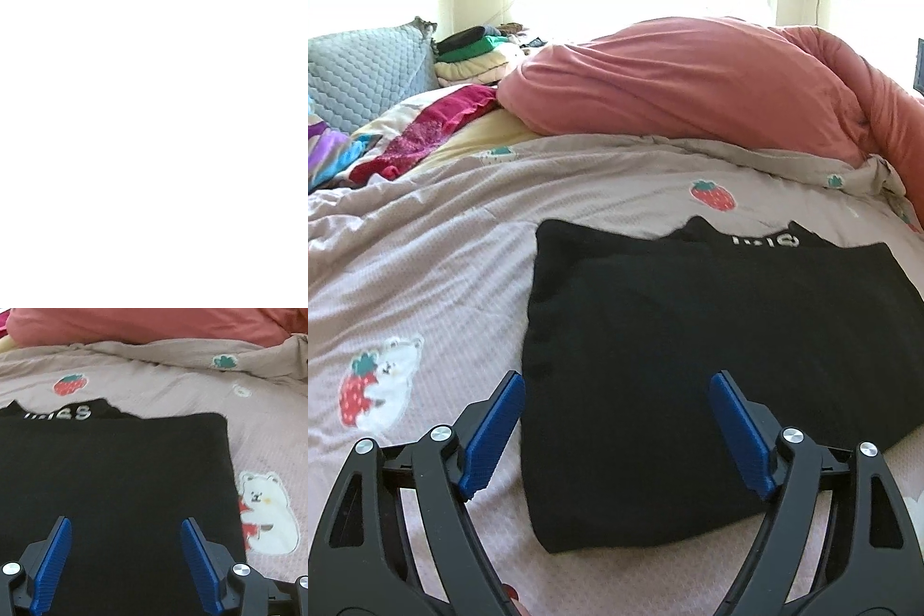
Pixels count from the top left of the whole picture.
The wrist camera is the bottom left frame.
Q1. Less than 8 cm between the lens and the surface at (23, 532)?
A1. No

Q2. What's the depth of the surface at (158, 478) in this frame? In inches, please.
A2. 7.9 in

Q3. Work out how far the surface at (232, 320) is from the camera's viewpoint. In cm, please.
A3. 36.4 cm

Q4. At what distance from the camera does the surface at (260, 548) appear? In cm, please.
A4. 16.3 cm

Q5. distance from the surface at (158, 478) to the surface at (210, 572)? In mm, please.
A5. 128 mm

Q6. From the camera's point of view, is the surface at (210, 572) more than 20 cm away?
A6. No

